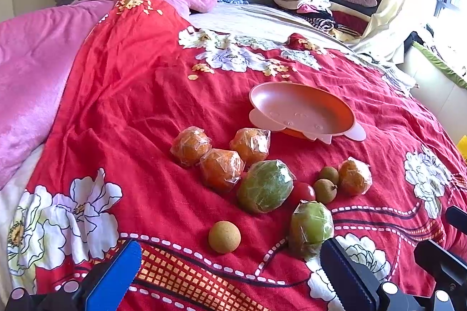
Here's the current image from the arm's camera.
Q1. Say whether the round tan fruit at [224, 236] appears up or down from the empty pink bowl at [302, 110] in the image.
A1. Down

Q2. In image coordinates, is the empty pink bowl at [302, 110] located right or left of the round tan fruit at [224, 236]?
A2. Right

Q3. If the fingers spread to 5.2 cm, is the round tan fruit at [224, 236] too wide for them? (Y/N)
A3. N

Q4. Which way, left or right, should the red tomato at [303, 191] be dragged across the image to reach the round tan fruit at [224, 236]?
A4. Left

Q5. Looking at the picture, is the empty pink bowl at [302, 110] down or up from the red tomato at [303, 191]? Just say which.
A5. Up

Q6. Which way, closer to the camera or farther from it, must the round tan fruit at [224, 236] be carried to arrive at the empty pink bowl at [302, 110]?
A6. Farther

Q7. hey, quick one: if someone slid the empty pink bowl at [302, 110] over to the red tomato at [303, 191], would it be getting closer to the camera or farther from it?
A7. Closer

